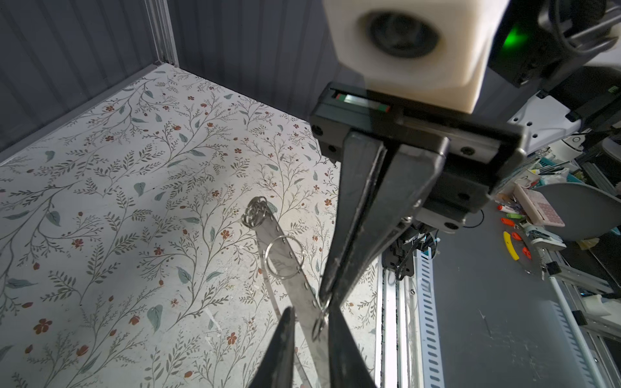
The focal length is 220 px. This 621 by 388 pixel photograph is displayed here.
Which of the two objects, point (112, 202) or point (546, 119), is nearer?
point (546, 119)

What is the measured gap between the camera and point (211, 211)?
16.91 inches

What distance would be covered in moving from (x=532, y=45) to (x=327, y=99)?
0.146m

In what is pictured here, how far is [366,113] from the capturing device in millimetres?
112

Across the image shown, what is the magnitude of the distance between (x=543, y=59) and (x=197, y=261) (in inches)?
18.09

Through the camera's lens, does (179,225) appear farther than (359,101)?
Yes

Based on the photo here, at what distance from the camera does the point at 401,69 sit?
2.39 inches

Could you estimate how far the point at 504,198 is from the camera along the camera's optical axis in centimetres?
70.8

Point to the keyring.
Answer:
(255,212)

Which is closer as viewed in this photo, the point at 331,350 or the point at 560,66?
the point at 331,350

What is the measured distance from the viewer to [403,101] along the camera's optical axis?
11.0 cm

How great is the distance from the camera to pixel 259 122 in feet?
2.016

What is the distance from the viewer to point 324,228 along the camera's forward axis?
0.480 metres

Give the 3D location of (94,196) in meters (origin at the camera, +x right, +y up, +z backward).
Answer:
(-0.384, -0.004, -0.386)

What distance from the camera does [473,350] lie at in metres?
0.419

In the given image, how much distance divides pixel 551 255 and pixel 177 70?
1207 mm

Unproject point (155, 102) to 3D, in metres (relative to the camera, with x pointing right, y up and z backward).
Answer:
(-0.391, 0.217, -0.549)

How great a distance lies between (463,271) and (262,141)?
57.7cm
